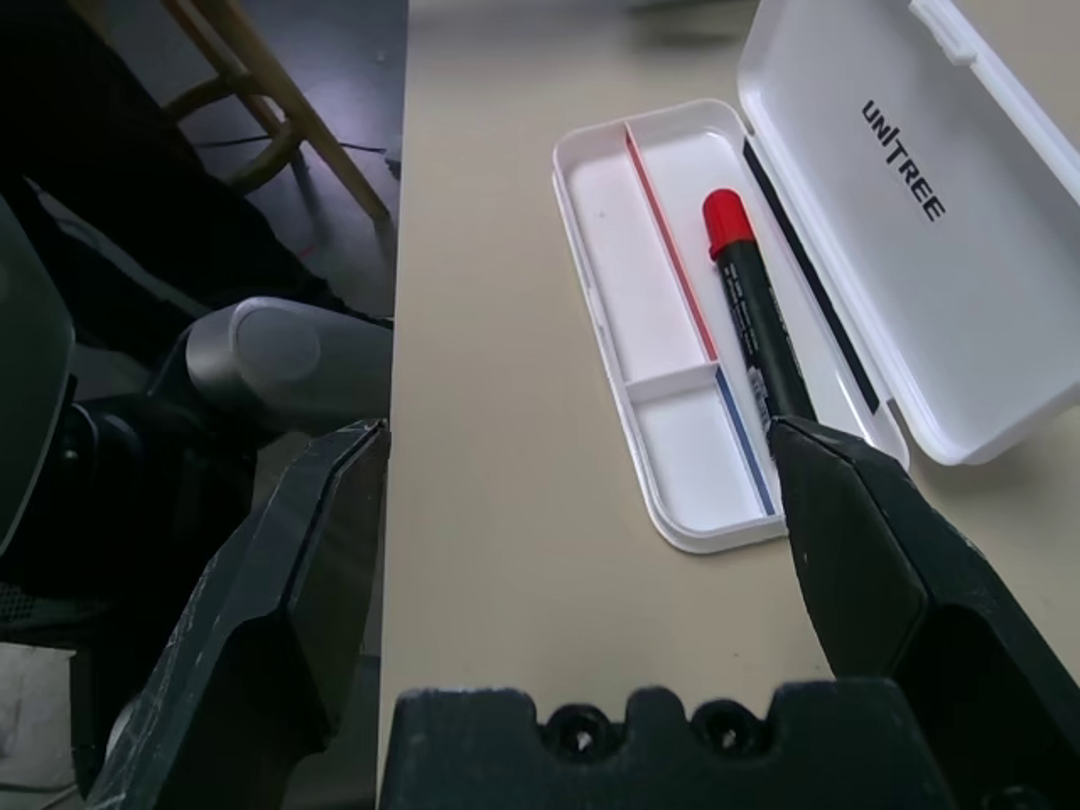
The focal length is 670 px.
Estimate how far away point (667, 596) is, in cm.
21.5
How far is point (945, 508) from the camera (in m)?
0.217
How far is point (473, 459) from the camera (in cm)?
24.8
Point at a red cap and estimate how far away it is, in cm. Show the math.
Pixel: (726, 215)
Opposite edges: (707, 227), (745, 214)
Size in pixels = √((745 - 707)² + (227 - 214)²) = 40 px
Real size ≈ 1.6 cm
Distance from the camera = focal length × real size / size in pixels = 670 × 1.6 / 40 = 26.8 cm
